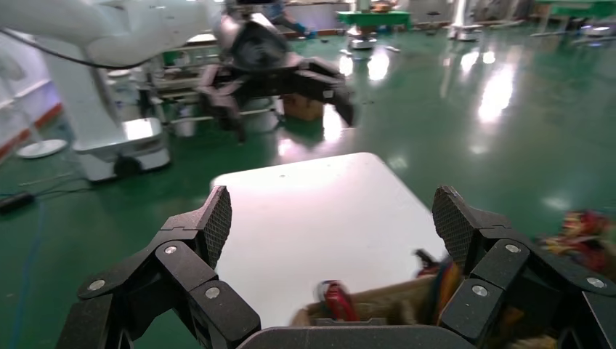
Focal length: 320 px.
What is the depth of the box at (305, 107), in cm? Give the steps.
Real size: about 37.9 cm
Endpoints: (283, 102), (323, 112)
Apparent size = sqrt((323 - 283)^2 + (112 - 102)^2) = 41 px
Depth = focal length * real size / apparent size = 320 * 37.9 / 41 = 295.8 cm
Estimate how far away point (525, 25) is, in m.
6.09
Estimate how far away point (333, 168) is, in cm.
101.2
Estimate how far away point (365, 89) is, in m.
3.55
